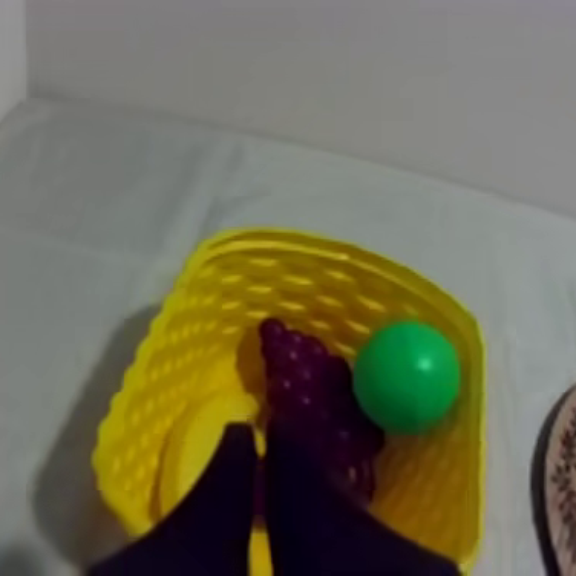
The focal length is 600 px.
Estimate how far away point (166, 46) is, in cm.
62.5
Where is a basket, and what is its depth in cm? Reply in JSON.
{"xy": [190, 353], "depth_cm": 38.4}
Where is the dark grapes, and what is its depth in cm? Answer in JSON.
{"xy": [302, 383], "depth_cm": 37.5}
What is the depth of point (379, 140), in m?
0.64
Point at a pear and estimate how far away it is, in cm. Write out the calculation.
Location: (408, 376)
Edges: (407, 320), (407, 434)
Size in the image = 434 − 320 = 114 px
Physical size ≈ 6.9 cm
Distance = focal length × physical size / size in the image = 600 × 6.9 / 114 = 36.3 cm
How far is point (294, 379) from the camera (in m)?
0.38
